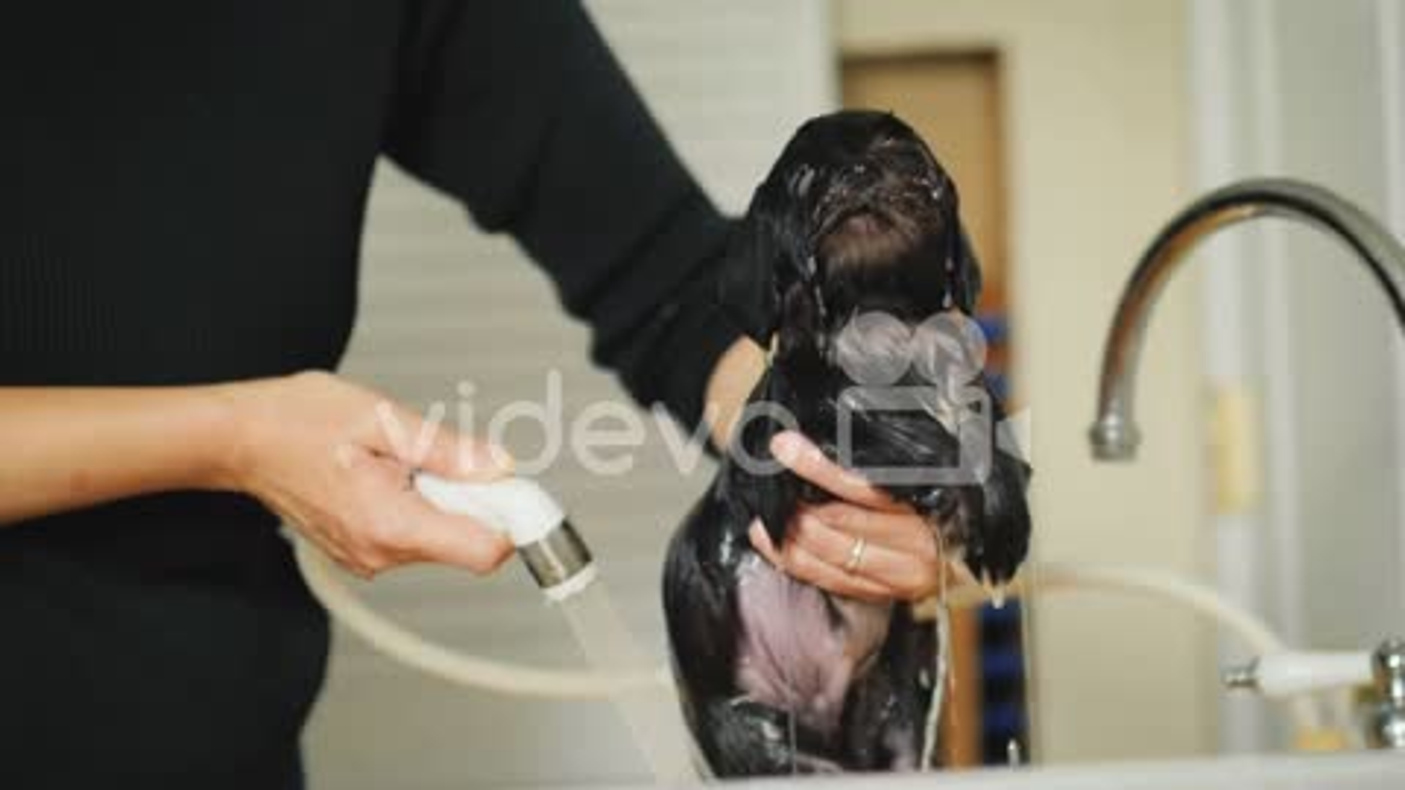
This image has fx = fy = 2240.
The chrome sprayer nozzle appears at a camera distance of 89 centimetres.
